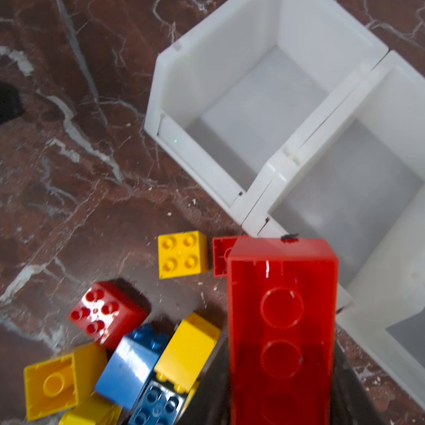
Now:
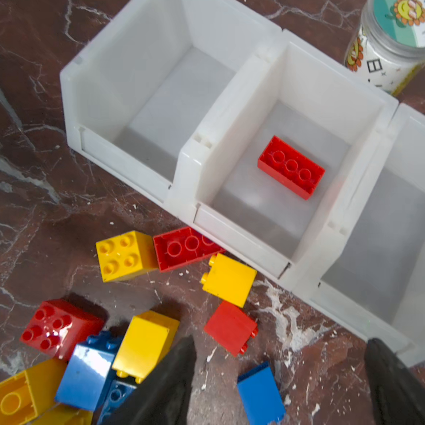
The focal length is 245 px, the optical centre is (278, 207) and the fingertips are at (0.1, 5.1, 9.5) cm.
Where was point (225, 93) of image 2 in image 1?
[321, 109]
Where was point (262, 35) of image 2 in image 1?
[367, 53]
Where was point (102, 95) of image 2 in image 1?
[189, 84]
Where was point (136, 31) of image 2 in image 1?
[235, 24]
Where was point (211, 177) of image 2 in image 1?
[285, 192]
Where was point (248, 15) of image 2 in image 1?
[354, 28]
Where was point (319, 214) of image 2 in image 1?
[386, 253]
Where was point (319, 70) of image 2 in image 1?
[422, 102]
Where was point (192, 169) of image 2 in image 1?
[274, 183]
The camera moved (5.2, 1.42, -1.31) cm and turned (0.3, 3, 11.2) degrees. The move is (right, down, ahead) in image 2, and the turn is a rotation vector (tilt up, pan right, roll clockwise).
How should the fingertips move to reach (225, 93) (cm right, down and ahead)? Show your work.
Same point in image 1: (321, 109)
Lens distortion: small
With the camera's turn undone = (321, 109) rotated by (-0.3, -3, -11.2) degrees = (288, 106)
Parallax in x = 288 - 225 = 63 px
Pixels from centre = 288 - 278 = 10 px
Depth = (focal length * move right - pixels from centre * move ahead) / parallax = (245 * 5.2 - 10 * (-1.31)) / 63 = (1274 - (-13.1)) / 63 = 1287.1 / 63 = 20.4 cm
Right of the camera: about -4.4 cm
Down from the camera: about -8.8 cm
From the fingertips = (right, down, depth) - fingertips = (-4.4, -8.8, 20.4) - (0.1, 5.1, 9.5) = (-4.5, -13.9, 10.9) cm
Between the fingers? no
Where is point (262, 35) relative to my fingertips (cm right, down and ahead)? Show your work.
Same point in image 1: (367, 53)
Lens distortion: small
With the camera's turn undone = (367, 53) rotated by (-0.3, -3, -11.2) degrees = (322, 44)
Parallax in x = 322 - 262 = 60 px
Pixels from centre = 322 - 278 = 44 px
Depth = (focal length * move right - pixels from centre * move ahead) / parallax = (245 * 5.2 - 44 * (-1.31)) / 60 = (1274 - (-57.64)) / 60 = 1331.64 / 60 = 22.2 cm
Right of the camera: about -1.4 cm
Down from the camera: about -14.6 cm
From the fingertips = (right, down, depth) - fingertips = (-1.4, -14.6, 22.2) - (0.1, 5.1, 9.5) = (-1.5, -19.7, 12.7) cm
Between the fingers? no
